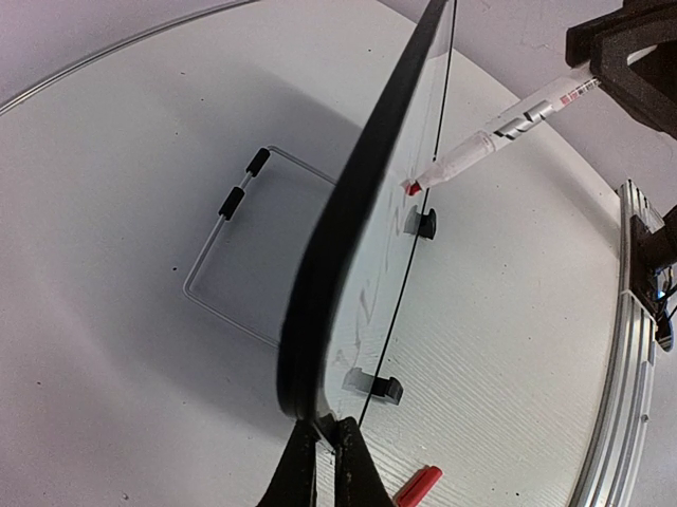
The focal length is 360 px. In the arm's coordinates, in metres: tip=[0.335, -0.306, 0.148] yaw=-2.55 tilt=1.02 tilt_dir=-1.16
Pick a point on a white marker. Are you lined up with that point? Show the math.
White marker: at (555, 95)
Spot straight below the gripper: (268, 436)
Gap right in the picture ≈ 0.064 m
Gap up in the picture ≈ 0.095 m
Picture right, in the arm's axes = (cos(yaw), sin(yaw)) = (cos(-2.55), sin(-2.55)) = (-0.830, -0.558)
Picture up, in the arm's axes = (-sin(yaw), cos(yaw)) = (0.558, -0.830)
Move = gap right × picture right + gap up × picture up = 0.064 × (-0.830, -0.558) + 0.095 × (0.558, -0.830) = (0.000, -0.115) m
Target = tip + move = (0.335, -0.306) + (0.000, -0.115) = (0.335, -0.421) m
Distance to move = √(0.000² + (-0.115)²) = 0.115 m
Lined up (within 0.02 m)? 0.115 ≥ 0.02, so no
